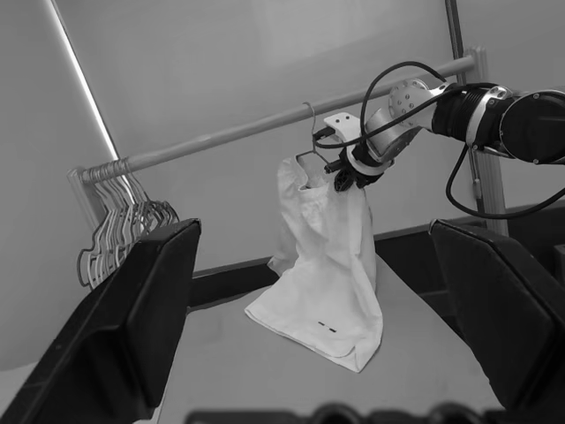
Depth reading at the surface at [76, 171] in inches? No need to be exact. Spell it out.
Twenty-five inches
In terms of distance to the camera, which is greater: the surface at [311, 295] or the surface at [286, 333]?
The surface at [311, 295]
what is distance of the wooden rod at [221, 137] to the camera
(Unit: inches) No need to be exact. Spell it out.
Twenty-five inches
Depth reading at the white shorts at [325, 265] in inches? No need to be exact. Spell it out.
Twenty-five inches
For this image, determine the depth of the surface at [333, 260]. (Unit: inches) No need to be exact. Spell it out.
Twenty-four inches
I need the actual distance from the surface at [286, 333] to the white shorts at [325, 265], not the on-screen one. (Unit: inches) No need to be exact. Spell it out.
Seven inches
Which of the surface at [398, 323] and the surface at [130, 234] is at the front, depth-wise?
The surface at [398, 323]
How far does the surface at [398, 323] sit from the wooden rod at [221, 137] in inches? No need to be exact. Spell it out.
Seventeen inches
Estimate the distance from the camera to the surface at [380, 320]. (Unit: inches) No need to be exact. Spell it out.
Nineteen inches
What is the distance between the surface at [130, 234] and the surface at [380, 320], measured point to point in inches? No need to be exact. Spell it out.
Seventeen inches
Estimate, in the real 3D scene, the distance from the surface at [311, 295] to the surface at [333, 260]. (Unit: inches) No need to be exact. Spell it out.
Three inches
